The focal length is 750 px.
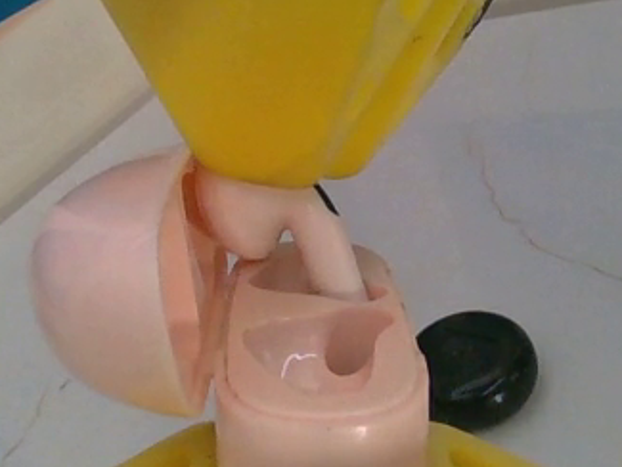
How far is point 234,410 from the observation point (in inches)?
2.66

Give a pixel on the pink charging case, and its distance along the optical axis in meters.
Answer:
[322, 435], 0.064 meters

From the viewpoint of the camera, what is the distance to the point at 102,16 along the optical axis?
0.734m

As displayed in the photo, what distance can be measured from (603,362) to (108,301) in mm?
240

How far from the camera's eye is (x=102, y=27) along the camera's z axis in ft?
2.406

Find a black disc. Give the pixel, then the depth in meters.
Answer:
(475,368), 0.266 meters

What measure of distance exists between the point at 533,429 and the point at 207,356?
20.6 centimetres

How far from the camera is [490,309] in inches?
12.44

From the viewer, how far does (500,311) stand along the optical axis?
12.33 inches

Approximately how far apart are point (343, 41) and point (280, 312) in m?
0.031

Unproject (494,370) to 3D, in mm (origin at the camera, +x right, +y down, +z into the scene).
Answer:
(64, 47, 263)

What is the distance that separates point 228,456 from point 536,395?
223 millimetres

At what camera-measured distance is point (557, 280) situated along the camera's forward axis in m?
0.316

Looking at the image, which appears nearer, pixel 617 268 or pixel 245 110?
pixel 245 110

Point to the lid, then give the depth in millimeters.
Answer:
(111, 291), 71 millimeters

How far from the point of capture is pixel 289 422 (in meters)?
0.065

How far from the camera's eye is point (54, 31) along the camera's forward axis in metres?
0.687

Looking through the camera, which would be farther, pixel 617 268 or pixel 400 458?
pixel 617 268

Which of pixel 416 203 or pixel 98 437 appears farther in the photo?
pixel 416 203

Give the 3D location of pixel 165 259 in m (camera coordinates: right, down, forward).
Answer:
(-0.014, 0.002, 0.074)

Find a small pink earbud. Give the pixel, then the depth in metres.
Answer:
[270,234], 0.088 metres
